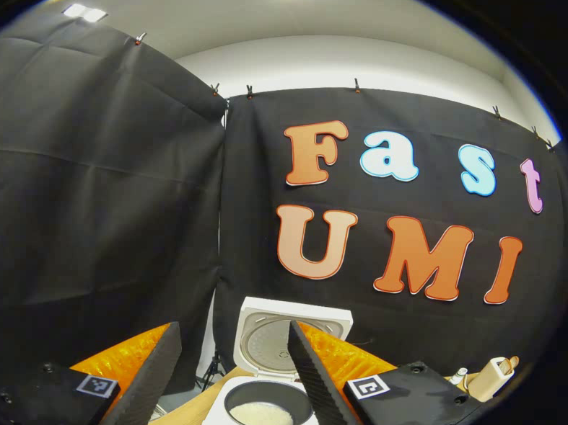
I need to know which of the spot at (254,213) and the spot at (138,232) is farther from the camera.
A. the spot at (254,213) B. the spot at (138,232)
Answer:
A.
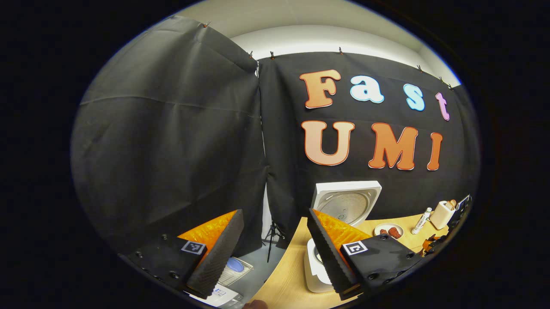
I need to know which of the spot at (293,232) and the spot at (161,147) is farther from the camera.
A. the spot at (293,232) B. the spot at (161,147)
Answer:
A.
